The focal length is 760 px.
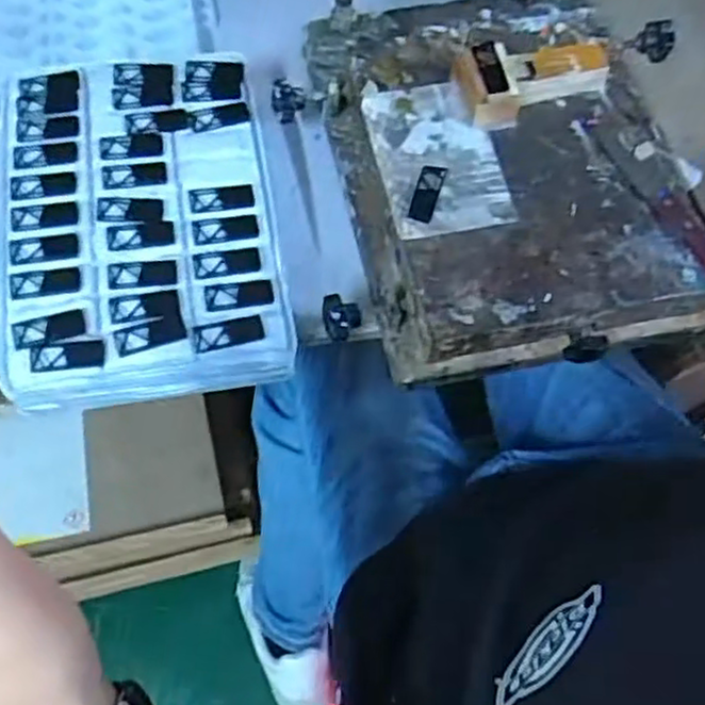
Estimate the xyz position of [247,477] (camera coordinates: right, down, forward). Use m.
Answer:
(-0.152, 0.179, 1.085)

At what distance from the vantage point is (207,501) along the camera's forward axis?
104.8 centimetres

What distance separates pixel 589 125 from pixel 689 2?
30.3 centimetres

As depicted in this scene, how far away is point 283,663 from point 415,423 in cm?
45.2

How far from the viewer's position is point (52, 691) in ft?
0.926

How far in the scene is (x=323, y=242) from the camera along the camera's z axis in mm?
709

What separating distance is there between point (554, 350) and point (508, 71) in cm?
23.8

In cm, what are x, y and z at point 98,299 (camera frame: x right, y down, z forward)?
(-19.5, -4.1, 57.0)

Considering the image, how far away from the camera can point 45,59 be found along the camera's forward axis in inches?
29.74

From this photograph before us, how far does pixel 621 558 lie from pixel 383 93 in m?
0.435

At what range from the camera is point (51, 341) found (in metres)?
0.552

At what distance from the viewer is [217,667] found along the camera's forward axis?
1149 millimetres

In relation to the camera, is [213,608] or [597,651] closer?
[597,651]

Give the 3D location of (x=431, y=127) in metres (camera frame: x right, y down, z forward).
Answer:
(0.068, -0.195, 0.655)

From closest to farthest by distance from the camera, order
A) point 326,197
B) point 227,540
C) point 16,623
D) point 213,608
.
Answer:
1. point 16,623
2. point 326,197
3. point 227,540
4. point 213,608

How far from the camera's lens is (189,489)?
41.22 inches

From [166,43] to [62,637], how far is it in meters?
0.652

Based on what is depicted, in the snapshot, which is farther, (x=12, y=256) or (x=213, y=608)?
(x=213, y=608)

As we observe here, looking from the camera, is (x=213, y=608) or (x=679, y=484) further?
(x=213, y=608)

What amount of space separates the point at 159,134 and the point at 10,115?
0.442ft

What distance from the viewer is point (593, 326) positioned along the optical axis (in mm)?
618

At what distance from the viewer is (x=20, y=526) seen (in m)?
0.999

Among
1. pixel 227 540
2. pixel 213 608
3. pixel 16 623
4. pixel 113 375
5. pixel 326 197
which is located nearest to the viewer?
pixel 16 623
